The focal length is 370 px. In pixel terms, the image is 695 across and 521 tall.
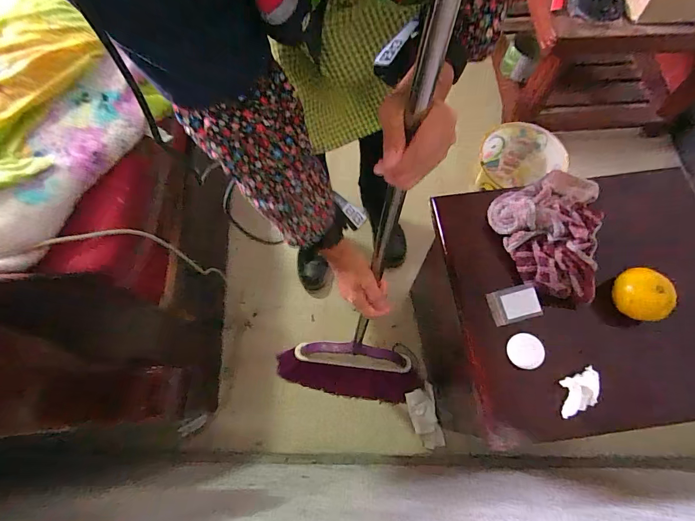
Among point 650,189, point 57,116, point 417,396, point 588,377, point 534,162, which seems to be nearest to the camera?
point 588,377

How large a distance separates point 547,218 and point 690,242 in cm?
81.6

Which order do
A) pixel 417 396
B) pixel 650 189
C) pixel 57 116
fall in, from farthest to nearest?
pixel 650 189 → pixel 417 396 → pixel 57 116

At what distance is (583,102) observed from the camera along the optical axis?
4.155ft

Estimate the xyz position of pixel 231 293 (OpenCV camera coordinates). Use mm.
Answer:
(-328, 95, 1041)

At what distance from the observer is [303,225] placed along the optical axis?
0.480m

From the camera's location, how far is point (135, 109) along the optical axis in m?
0.657

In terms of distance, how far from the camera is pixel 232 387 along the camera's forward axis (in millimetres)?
955

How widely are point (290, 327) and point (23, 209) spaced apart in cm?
68.4

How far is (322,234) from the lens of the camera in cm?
49.4

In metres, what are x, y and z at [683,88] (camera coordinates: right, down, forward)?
(0.994, -0.508, 1.089)

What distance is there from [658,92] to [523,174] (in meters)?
0.542

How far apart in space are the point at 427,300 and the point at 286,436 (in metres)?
0.492

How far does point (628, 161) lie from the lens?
1.202 m

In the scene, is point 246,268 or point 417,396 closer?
point 417,396

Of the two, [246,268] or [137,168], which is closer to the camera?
[137,168]

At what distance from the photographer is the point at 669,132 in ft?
3.694

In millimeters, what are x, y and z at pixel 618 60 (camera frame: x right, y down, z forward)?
(881, -650, 1194)

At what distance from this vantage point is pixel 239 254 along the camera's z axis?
107.1 cm

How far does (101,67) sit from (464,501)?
0.918 meters

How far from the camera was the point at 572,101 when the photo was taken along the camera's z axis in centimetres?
127.2

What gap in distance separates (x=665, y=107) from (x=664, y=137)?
0.091m

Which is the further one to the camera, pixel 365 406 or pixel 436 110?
pixel 365 406
